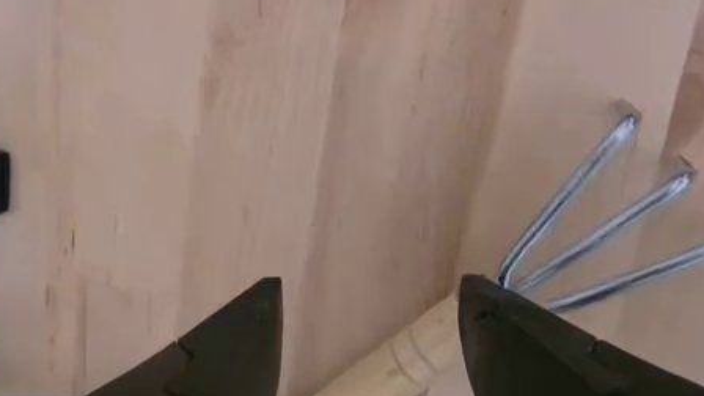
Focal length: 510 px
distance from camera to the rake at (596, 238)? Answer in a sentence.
It's 14.1 cm away.
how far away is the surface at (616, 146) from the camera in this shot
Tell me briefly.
Around 13.8 cm.
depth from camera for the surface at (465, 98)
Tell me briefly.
Maybe 14.7 cm.
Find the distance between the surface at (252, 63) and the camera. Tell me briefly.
Maybe 16.4 cm.
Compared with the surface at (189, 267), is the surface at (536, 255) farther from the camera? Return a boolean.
False
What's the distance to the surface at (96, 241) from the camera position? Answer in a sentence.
It's roughly 18.6 cm from the lens.
